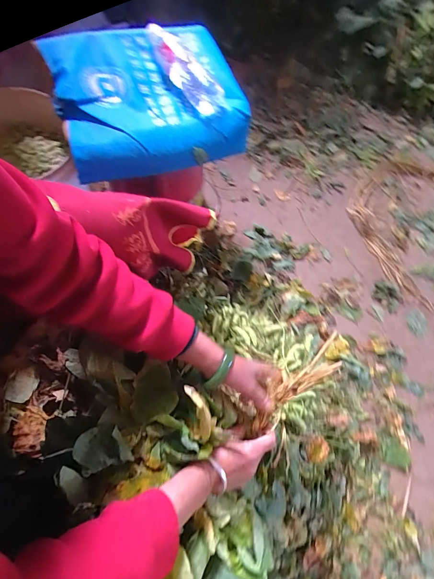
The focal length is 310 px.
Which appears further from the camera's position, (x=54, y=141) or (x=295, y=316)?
(x=295, y=316)

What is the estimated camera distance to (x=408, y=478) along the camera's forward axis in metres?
0.751

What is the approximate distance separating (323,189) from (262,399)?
0.841 meters

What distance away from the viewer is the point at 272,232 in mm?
975

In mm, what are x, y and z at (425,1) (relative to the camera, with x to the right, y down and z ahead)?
(691, -954, 1019)

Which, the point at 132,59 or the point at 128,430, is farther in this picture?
the point at 132,59

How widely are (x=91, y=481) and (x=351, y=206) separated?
1.010 metres

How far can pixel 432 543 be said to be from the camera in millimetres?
712

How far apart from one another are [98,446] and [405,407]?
77.8 cm

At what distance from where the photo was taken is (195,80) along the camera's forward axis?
0.581m

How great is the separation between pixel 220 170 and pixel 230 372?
76.5 centimetres

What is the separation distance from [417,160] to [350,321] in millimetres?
702

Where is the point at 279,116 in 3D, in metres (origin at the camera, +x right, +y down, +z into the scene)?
(0.230, -0.639, 1.138)

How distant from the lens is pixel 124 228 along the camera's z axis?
0.402 m

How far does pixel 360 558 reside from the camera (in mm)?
693

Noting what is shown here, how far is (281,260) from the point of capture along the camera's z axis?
93.8cm

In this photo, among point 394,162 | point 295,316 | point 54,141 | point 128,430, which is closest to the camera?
point 128,430

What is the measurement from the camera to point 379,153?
1124mm

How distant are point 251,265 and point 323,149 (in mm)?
548

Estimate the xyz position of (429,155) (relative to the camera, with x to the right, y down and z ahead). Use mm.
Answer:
(775, -487, 1119)

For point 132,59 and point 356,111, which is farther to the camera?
point 356,111

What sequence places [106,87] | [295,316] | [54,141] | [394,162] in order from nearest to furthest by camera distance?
1. [106,87]
2. [54,141]
3. [295,316]
4. [394,162]

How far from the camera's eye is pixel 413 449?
77.5 centimetres
